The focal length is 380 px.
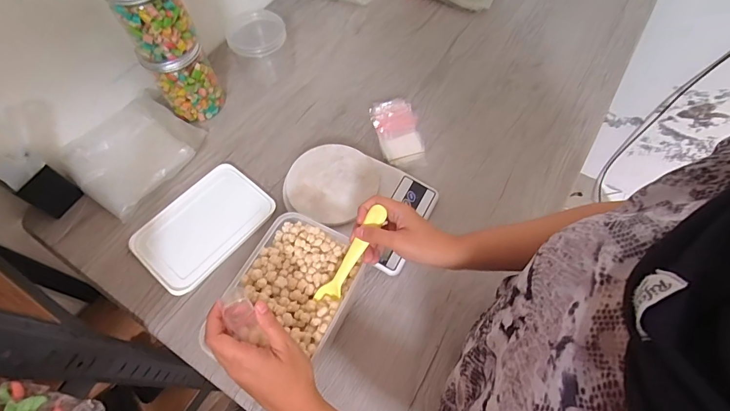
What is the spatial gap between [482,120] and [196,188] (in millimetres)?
491

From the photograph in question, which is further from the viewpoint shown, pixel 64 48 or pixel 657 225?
pixel 64 48

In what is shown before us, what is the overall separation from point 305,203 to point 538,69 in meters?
0.517

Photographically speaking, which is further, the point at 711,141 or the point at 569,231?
the point at 711,141

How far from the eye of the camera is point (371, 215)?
434mm

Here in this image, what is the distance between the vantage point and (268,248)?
457mm

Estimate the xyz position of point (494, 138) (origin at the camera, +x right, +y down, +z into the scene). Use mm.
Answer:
(221, -115, 646)

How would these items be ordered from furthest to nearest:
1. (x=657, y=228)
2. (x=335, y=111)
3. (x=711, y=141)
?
(x=711, y=141), (x=335, y=111), (x=657, y=228)

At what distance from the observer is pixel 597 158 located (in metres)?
1.307

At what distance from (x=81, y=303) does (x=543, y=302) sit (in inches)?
33.53

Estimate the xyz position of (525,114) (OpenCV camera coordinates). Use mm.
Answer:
(282, -160, 665)

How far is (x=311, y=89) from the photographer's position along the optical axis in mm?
691

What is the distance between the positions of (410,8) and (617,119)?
0.756m

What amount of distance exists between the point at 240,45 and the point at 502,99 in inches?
18.61

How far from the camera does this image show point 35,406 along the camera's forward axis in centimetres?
31.8

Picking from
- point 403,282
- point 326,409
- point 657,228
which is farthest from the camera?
point 403,282

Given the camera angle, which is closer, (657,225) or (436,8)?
(657,225)

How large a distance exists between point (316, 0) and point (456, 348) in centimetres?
74.2

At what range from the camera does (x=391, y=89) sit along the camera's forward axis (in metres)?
0.687

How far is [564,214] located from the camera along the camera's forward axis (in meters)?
0.402

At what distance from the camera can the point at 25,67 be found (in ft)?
1.728

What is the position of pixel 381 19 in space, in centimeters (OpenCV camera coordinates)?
(3.4, -38.7, 78.8)

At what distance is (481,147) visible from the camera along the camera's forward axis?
25.07 inches
